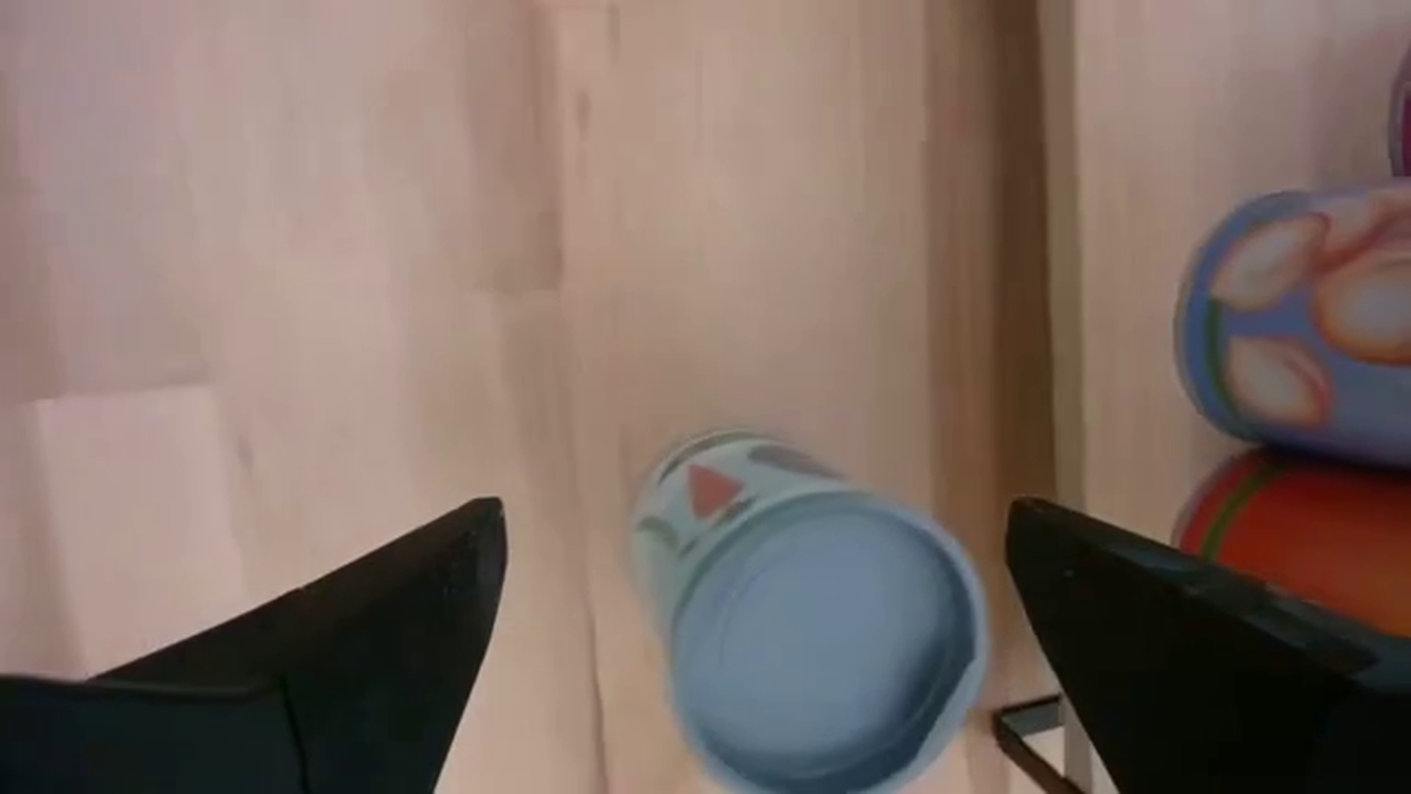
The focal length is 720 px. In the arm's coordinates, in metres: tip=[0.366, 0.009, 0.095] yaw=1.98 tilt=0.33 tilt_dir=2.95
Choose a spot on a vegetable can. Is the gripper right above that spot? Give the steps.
Vegetable can: at (814, 601)
Where the gripper would land: (672, 434)
Gap right in the image ≈ 0.015 m
Gap up in the image ≈ -0.022 m
Image right, in the arm's axes = (cos(yaw), sin(yaw)) = (cos(1.98), sin(1.98)) = (-0.398, 0.917)
Image up, in the arm's axes = (-sin(yaw), cos(yaw)) = (-0.917, -0.398)
Move = gap right × image right + gap up × image up = 0.015 × (-0.398, 0.917) + (-0.022) × (-0.917, -0.398) = (0.014, 0.023) m
Target = tip + move = (0.366, 0.009) + (0.014, 0.023) = (0.380, 0.032) m
Length of the move = √(0.014² + 0.023²) = 0.027 m
Lined up (within 0.02 m)? 0.027 ≥ 0.02, so no
